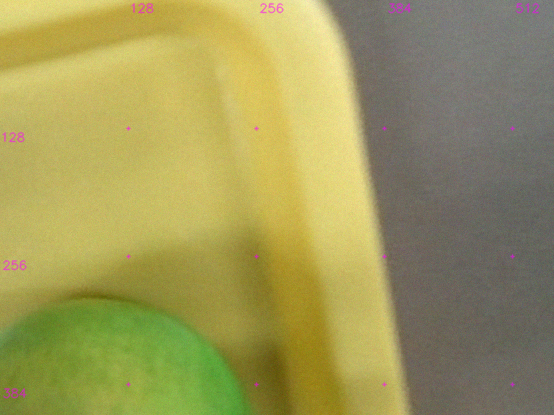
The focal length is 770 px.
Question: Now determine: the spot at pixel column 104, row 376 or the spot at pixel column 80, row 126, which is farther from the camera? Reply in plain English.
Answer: Checking the spot at pixel column 104, row 376 against the spot at pixel column 80, row 126, the farther from the camera turns out to be the spot at pixel column 80, row 126.

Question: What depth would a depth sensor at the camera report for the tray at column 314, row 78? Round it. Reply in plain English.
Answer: By my estimate, the tray at column 314, row 78 is 15 cm from the camera.

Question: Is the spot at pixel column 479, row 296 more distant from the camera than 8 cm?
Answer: yes

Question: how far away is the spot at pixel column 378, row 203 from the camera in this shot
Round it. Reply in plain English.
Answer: The spot at pixel column 378, row 203 lies at roughly 19 cm from the camera.

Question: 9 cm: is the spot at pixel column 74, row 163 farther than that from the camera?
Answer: yes

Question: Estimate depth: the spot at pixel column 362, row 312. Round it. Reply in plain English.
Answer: The z-distance from the camera to the spot at pixel column 362, row 312 is 17 cm.

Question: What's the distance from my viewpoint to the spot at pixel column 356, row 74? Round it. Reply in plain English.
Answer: In camera coordinates, the spot at pixel column 356, row 74 has a depth of 18 cm.

